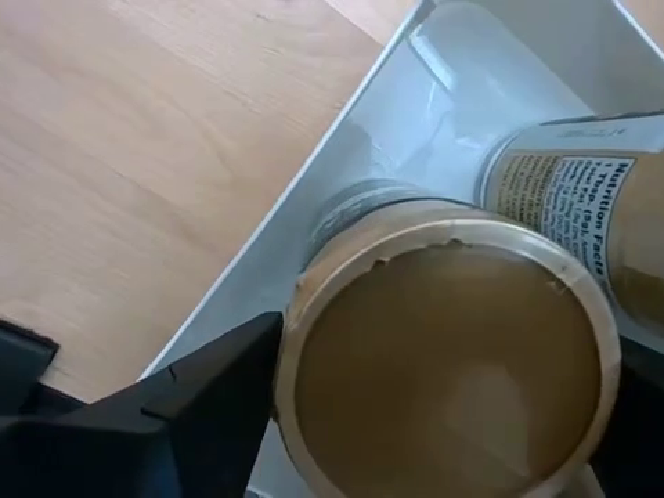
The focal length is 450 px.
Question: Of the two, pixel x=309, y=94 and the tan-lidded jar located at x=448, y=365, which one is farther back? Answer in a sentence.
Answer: Of pixel x=309, y=94 and the tan-lidded jar located at x=448, y=365, the one farther from the camera is pixel x=309, y=94.

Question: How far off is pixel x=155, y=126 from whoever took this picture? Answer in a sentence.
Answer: Pixel x=155, y=126 is at a depth of 17.5 centimeters.

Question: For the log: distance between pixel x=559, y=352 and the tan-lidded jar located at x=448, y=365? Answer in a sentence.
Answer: Pixel x=559, y=352 and the tan-lidded jar located at x=448, y=365 sit about 1.9 centimeters from each other.

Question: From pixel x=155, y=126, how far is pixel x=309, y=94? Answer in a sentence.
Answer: The distance of pixel x=155, y=126 from pixel x=309, y=94 is about 5.9 centimeters.

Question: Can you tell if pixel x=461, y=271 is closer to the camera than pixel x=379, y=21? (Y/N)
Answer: Y

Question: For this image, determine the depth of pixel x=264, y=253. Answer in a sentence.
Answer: The z-distance from the camera to pixel x=264, y=253 is 18.5 centimeters.

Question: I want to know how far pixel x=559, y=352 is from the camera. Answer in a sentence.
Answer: Relative to the camera, pixel x=559, y=352 sits at a depth of 7.4 centimeters.

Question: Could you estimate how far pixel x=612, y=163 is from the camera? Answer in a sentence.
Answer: Measured from the camera, pixel x=612, y=163 is 10.1 centimeters away.

